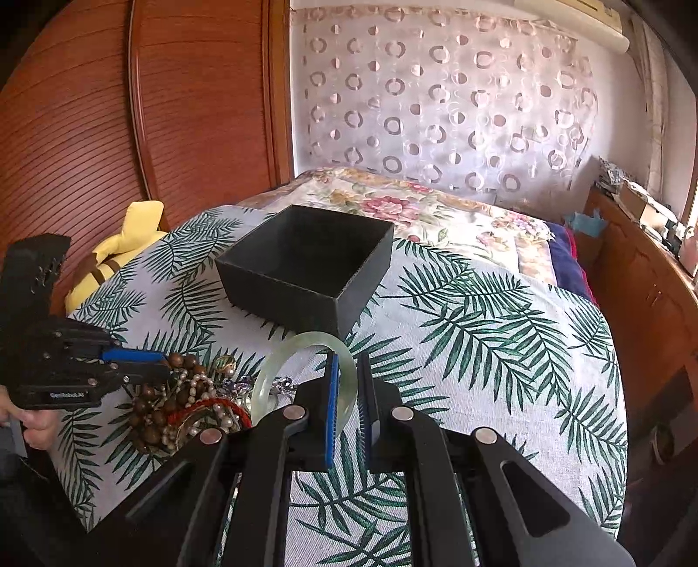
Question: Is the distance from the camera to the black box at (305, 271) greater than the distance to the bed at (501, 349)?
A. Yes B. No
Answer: A.

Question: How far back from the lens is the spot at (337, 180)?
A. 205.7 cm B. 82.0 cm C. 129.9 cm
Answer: C.

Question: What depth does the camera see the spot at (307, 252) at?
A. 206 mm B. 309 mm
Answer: B.

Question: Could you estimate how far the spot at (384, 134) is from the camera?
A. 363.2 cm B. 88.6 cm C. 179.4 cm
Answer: C.

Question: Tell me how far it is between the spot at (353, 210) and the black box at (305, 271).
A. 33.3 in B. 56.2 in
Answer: A.

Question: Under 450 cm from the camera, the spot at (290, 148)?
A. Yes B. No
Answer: A.

